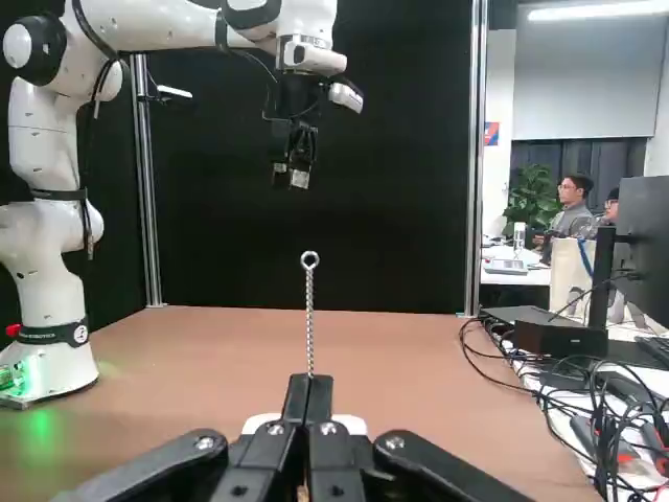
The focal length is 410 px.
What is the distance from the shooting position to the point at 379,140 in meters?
1.35

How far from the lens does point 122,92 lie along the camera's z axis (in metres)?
1.34

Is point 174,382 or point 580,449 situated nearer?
point 580,449

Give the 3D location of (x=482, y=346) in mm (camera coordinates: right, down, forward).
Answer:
(401, 257, 1104)

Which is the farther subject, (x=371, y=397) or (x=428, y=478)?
(x=371, y=397)

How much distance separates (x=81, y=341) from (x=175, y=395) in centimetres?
23.6

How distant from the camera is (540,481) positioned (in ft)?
1.91

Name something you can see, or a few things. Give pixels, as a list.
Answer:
- test tube brush (307,314)

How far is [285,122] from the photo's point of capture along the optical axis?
610 mm

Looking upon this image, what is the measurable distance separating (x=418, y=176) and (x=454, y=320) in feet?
1.62

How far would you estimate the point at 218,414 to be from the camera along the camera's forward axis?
0.76m

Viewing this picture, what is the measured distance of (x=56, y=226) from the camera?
31.33 inches

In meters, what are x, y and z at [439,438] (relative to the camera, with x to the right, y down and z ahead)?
(0.177, 0.318, 0.688)

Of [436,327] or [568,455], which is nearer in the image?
[568,455]

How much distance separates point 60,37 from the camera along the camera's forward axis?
674 mm

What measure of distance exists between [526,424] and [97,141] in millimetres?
1357

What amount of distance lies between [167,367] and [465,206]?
1.01 meters

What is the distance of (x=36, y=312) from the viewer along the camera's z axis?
31.33 inches
